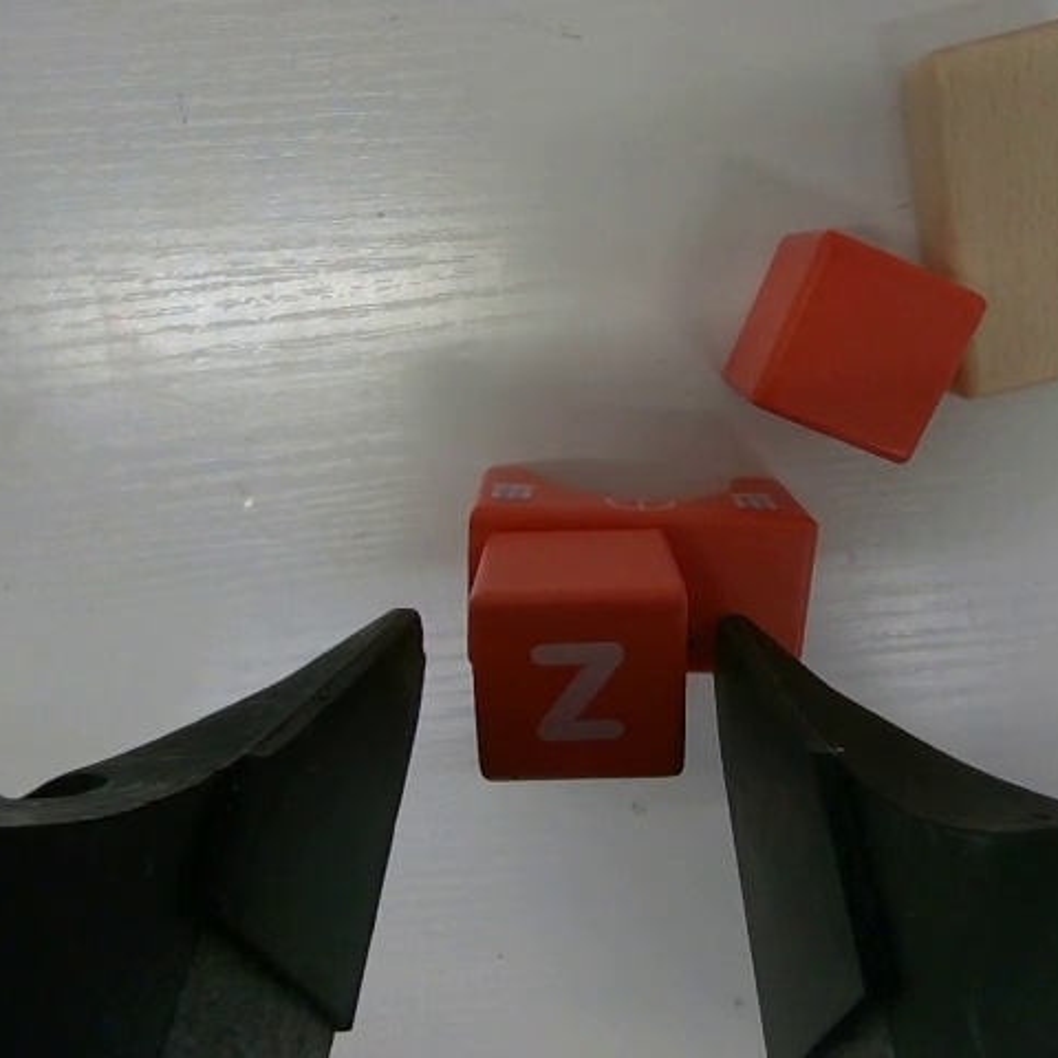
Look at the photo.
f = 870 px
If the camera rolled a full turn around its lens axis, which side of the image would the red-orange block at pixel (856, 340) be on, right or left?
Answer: Right
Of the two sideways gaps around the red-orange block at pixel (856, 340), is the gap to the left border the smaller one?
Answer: No
